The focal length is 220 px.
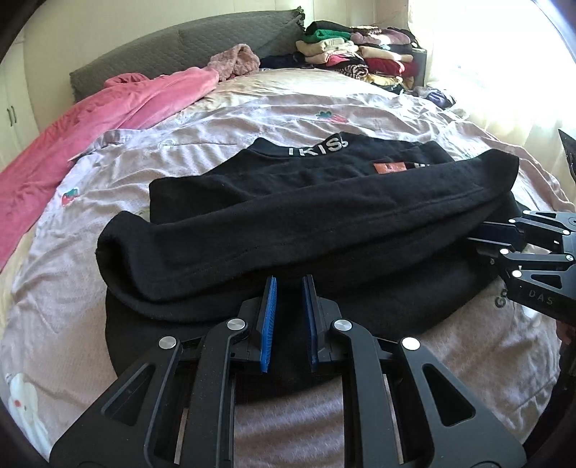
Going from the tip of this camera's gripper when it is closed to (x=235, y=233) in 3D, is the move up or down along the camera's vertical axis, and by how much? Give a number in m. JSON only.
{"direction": "up", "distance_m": 0.032}

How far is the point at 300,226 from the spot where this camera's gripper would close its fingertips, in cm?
3.7

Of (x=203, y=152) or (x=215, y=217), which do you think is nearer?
(x=215, y=217)

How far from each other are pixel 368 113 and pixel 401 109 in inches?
6.02

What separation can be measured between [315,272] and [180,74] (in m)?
1.044

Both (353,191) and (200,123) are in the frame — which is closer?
(353,191)

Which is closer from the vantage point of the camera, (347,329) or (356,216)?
(347,329)

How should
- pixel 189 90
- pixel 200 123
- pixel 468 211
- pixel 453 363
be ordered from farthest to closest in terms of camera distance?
pixel 189 90
pixel 200 123
pixel 468 211
pixel 453 363

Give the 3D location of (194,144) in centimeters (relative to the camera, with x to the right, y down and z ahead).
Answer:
(-14.8, -13.5, 31.3)

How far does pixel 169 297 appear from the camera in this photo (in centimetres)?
10.4

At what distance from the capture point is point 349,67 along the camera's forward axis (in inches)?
47.94

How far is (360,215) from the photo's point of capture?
13.7 cm

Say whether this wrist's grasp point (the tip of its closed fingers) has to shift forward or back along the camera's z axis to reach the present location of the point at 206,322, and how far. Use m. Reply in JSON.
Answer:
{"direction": "back", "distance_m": 0.026}

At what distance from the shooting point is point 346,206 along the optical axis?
140 millimetres

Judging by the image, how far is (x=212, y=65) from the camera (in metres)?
1.121

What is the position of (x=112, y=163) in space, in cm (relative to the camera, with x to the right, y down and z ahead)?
(-34.2, -12.8, 31.8)

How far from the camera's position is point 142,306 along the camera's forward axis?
9.8cm

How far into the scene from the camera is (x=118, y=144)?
44.8 centimetres

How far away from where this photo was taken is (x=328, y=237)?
12.8 cm

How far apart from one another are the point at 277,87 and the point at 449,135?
667mm

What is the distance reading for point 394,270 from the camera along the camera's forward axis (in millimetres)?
128

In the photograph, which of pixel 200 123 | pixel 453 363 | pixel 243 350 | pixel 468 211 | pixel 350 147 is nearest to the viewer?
pixel 243 350

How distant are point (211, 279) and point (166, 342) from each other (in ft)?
0.172

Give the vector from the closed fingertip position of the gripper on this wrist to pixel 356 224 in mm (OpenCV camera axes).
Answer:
(43, -38, 3)

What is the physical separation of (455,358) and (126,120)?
86.0cm

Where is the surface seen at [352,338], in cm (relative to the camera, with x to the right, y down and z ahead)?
(2.2, 3.7, 6.7)
